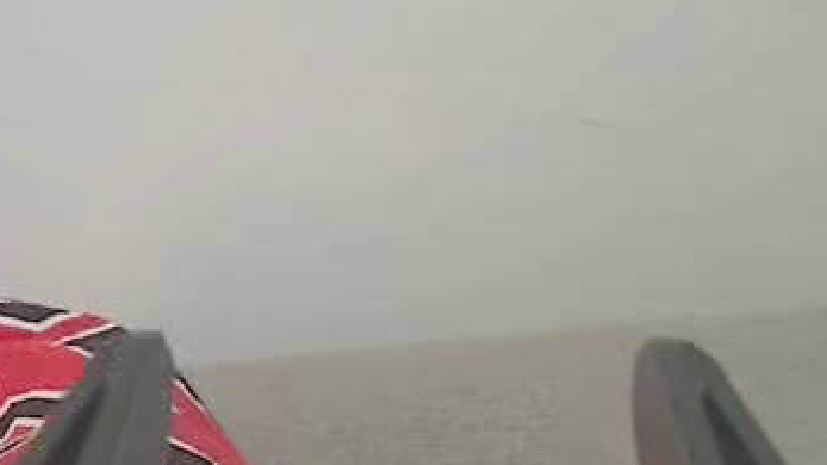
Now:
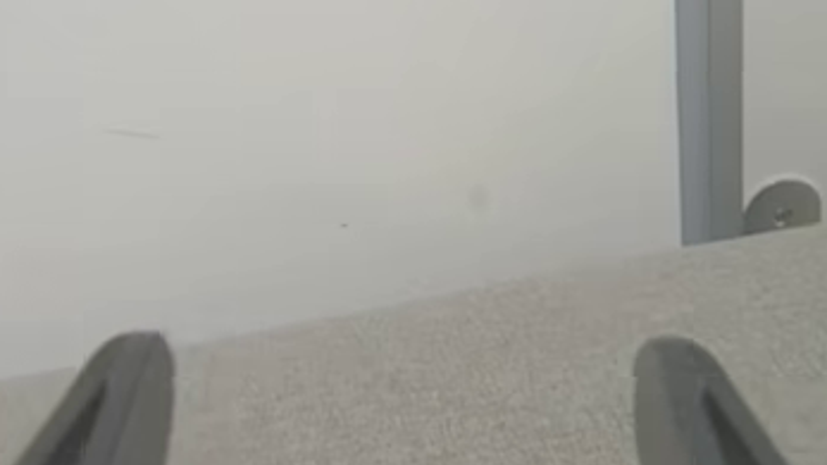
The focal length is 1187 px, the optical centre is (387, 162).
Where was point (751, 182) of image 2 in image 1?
out of view
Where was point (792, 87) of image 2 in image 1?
out of view
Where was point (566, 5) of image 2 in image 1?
out of view
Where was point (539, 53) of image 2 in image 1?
out of view
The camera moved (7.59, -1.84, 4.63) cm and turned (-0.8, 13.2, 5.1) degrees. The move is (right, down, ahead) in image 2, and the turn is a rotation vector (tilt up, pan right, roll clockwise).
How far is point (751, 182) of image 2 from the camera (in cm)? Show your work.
Same point in image 1: out of view, so can't triangulate
Estimated depth ≈ 63.4 cm
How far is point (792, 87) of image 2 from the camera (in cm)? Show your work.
Same point in image 1: out of view, so can't triangulate
Estimated depth ≈ 61.8 cm
